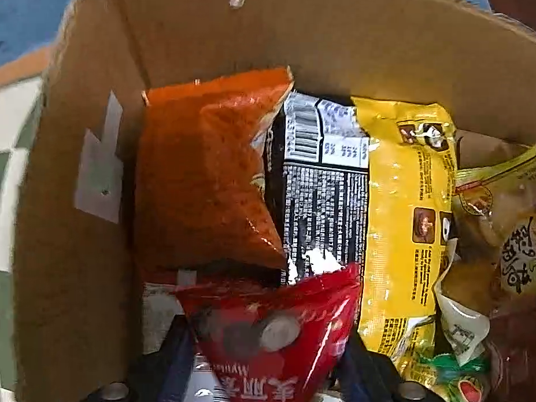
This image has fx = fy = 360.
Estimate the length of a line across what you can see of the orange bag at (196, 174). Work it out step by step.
Physical span ≈ 5.7 cm
Edge pixels: (134, 172), (264, 177)
Apparent span = √((264 - 134)² + (177 - 172)²) = 130 px
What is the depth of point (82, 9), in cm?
8.9
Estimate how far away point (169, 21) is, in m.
0.120
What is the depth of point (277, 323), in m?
0.101
